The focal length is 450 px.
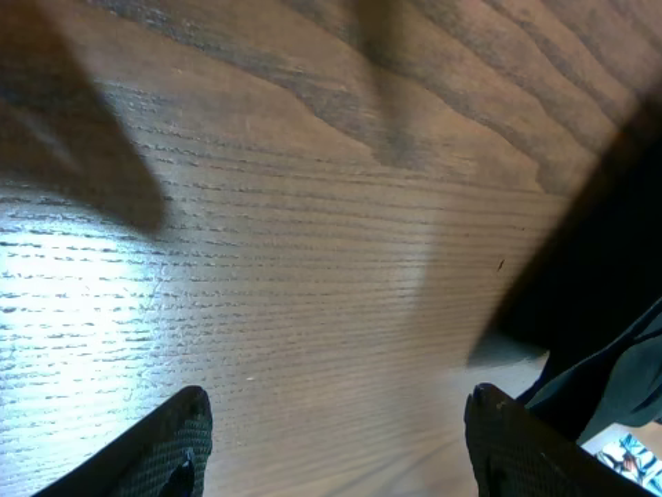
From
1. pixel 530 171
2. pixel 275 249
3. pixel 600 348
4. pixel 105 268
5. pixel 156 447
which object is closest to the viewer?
pixel 156 447

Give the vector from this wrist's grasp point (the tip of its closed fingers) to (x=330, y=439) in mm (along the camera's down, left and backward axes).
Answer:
(57, 1, -119)

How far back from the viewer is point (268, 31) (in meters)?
0.091

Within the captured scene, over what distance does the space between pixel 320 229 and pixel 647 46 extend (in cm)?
13.8

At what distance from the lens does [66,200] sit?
0.091 m

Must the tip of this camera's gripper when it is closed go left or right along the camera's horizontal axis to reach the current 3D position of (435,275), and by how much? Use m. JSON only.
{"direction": "right", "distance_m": 0.040}

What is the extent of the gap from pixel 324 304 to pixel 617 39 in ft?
0.436

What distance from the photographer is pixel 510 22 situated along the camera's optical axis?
0.121 metres

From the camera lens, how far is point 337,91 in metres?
0.107

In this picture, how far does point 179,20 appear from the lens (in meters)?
0.083

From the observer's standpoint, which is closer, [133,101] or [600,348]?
[133,101]

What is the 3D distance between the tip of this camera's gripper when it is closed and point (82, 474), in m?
0.050

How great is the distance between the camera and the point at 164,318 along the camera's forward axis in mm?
121

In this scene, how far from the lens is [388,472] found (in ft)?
0.923

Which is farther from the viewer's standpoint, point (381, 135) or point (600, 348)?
point (600, 348)

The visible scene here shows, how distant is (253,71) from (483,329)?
18.0 cm

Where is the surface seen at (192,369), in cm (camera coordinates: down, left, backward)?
(3.7, 4.2, -13.8)

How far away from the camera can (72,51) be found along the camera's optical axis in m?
0.078

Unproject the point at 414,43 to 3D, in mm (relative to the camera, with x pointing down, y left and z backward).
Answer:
(-51, -21, -110)

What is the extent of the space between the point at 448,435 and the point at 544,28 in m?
0.254

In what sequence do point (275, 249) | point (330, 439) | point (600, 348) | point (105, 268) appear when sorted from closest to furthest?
point (105, 268), point (275, 249), point (600, 348), point (330, 439)

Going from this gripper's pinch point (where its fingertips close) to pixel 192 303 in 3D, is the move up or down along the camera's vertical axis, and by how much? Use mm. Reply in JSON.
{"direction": "up", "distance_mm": 19}

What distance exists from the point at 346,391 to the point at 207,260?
0.341 ft

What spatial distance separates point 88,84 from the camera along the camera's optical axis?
0.267ft

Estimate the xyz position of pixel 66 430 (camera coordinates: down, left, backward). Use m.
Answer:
(0.051, 0.075, -0.127)

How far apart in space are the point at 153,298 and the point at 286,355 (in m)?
0.057
